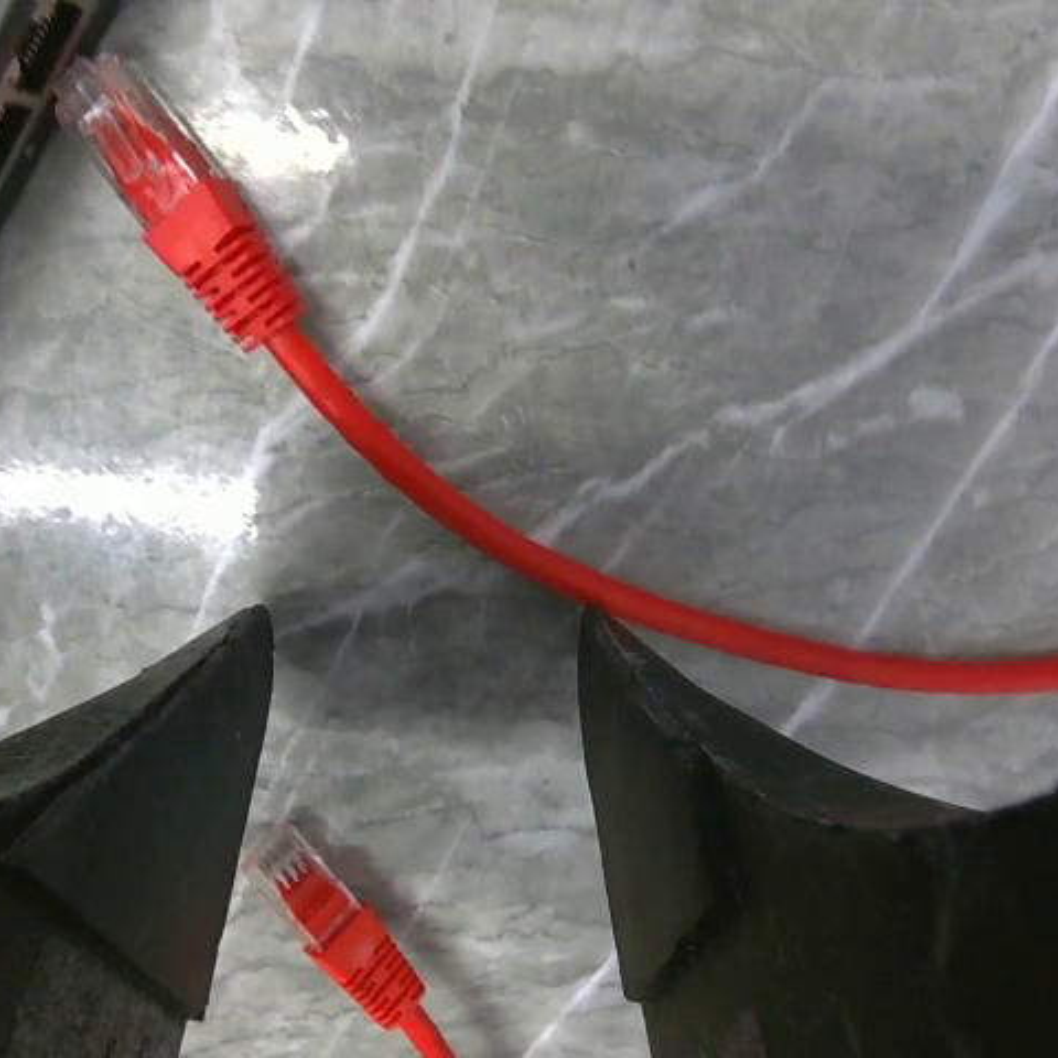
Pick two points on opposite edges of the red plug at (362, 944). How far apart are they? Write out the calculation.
Actual span ≈ 1.3 cm
Endpoints: (331, 975), (382, 926)
Span in pixels = √((382 - 331)² + (975 - 926)²) = 71 px
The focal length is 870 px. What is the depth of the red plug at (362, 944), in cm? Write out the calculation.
Depth = focal length · actual span / span in pixels = 870 · 1.3 / 71 = 15.9 cm
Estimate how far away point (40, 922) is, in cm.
6.8
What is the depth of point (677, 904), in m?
0.080
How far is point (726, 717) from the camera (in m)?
0.096
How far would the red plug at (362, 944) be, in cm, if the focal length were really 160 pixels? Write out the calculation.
Depth = focal length · actual span / span in pixels = 160 · 1.3 / 71 = 2.9 cm
